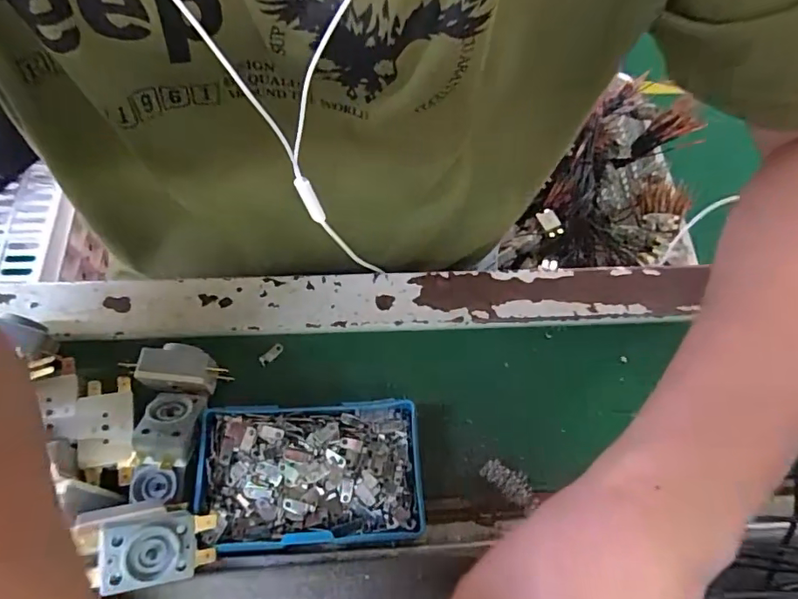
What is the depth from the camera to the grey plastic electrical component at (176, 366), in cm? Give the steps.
Edge pixels: (119, 364), (229, 374)
Actual size parallel to the image plane ≈ 6.3 cm
Size in the image = √((229 − 119)² + (374 − 364)²) = 110 px
Focal length ≈ 530 px
Depth = focal length × actual size ÷ size in the image = 530 × 6.3 ÷ 110 = 30.4 cm
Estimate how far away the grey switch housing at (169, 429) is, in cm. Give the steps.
Edge pixels: (179, 393), (157, 463)
Actual size parallel to the image plane ≈ 3.9 cm
Size in the image = √((179 − 157)² + (463 − 393)²) = 73 px
Depth = focal length × actual size ÷ size in the image = 530 × 3.9 ÷ 73 = 28.3 cm
